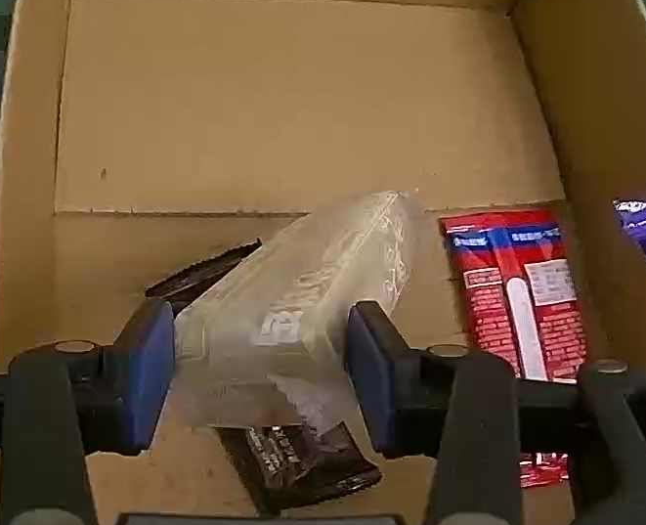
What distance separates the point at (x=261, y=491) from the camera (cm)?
29.2 cm.
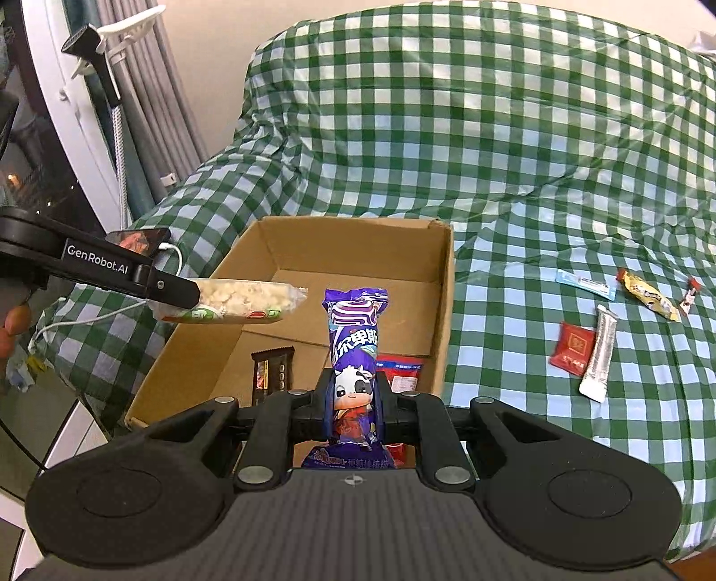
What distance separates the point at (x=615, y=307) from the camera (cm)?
40.1 cm.
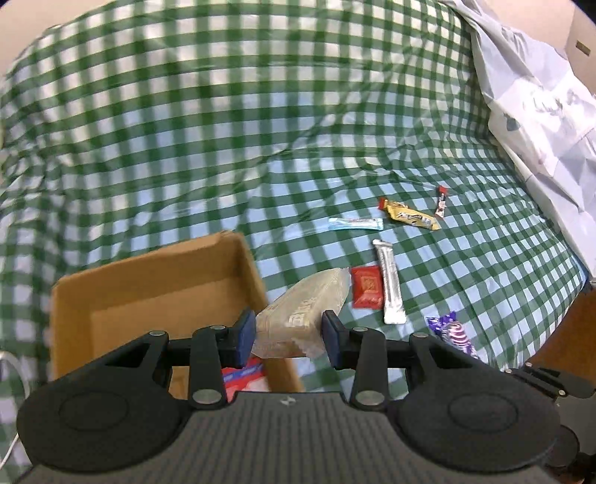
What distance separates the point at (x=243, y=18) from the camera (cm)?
38.1 cm.
